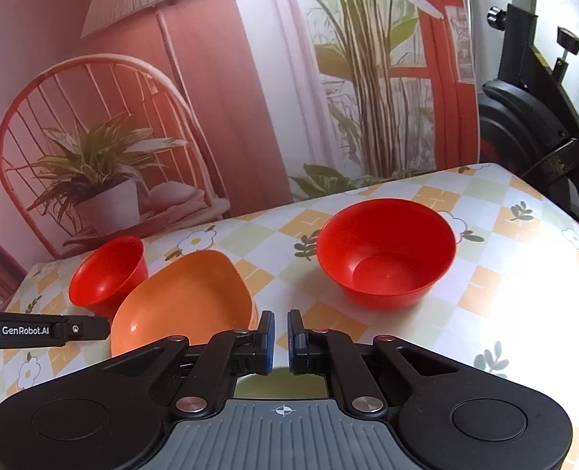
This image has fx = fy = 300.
Q: What is the depth value of the surface at <523, 318>? Reply in plain English.
A: The surface at <523, 318> has a depth from the camera of 19.6 cm.
Q: What is the distance between the surface at <129, 417> and the surface at <525, 327>, measured point to point? Reply in plain English.
A: The Euclidean distance from the surface at <129, 417> to the surface at <525, 327> measures 27.9 cm.
Q: How far away does the surface at <525, 327> sit from the point where this was shot? Reply in plain English.
A: The camera's distance to the surface at <525, 327> comes out to 18.8 cm.
Q: Depth reading at the surface at <129, 417>? Reply in plain English.
A: The distance from the camera to the surface at <129, 417> is 4.6 cm.
Q: From where this photo was taken, how far away is the surface at <480, 300>? Reply in plain English.
A: In camera coordinates, the surface at <480, 300> has a depth of 22.4 cm.
Q: is the surface at <212, 257> behind the surface at <82, 204> depth-wise
Return a boolean.
A: false
